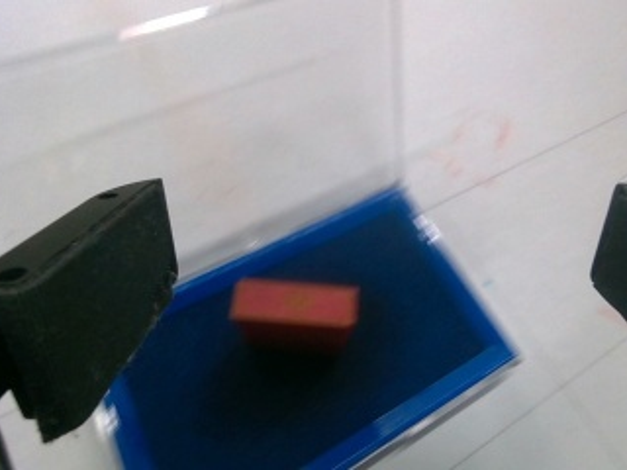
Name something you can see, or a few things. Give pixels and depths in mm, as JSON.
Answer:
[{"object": "small red block", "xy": [296, 312], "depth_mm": 117}, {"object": "blue-lined box", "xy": [447, 390], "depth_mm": 144}]

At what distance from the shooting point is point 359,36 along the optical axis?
0.799 feet

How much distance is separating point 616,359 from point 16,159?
0.895ft

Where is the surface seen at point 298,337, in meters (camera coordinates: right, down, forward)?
(-0.004, 0.032, 0.132)

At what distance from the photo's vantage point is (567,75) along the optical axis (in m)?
0.23

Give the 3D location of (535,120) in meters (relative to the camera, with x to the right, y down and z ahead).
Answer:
(0.121, -0.062, 0.219)

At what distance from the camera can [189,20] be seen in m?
0.24

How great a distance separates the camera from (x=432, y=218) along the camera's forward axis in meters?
0.19

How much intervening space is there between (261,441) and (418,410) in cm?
5.3

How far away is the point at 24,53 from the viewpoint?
8.98 inches

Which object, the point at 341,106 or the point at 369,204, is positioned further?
the point at 341,106

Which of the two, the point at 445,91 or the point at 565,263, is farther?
the point at 445,91

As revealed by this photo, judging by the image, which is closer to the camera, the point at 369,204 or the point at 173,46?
the point at 369,204

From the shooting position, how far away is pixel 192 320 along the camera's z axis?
15.6 centimetres

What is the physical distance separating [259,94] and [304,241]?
0.10 metres

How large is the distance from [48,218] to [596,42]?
31.4 cm

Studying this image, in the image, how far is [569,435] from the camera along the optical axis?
0.498 ft

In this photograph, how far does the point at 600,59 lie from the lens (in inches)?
9.48
